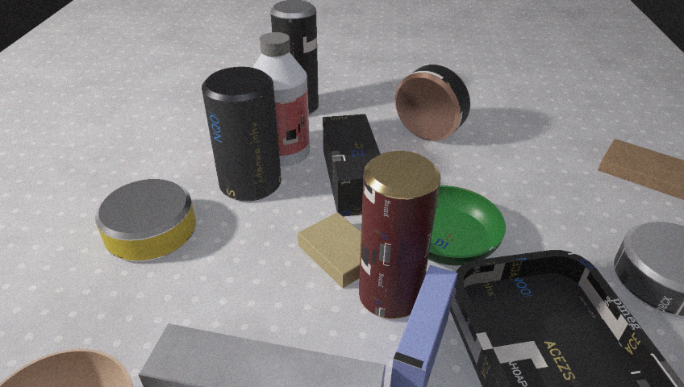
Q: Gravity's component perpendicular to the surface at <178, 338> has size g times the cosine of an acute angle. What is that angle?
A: 0°
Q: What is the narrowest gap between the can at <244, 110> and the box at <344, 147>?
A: 5.2 cm
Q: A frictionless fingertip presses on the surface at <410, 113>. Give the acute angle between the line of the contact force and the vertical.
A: 90°
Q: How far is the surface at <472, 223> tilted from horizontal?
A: 0°
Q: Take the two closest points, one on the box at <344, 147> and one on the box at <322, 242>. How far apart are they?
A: 1.1 cm
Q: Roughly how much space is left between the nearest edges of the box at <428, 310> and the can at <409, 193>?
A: 0.3 cm
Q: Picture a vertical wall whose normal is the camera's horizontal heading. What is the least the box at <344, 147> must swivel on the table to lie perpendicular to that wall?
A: 9°
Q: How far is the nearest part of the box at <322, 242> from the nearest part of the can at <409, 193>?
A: 0.5 cm
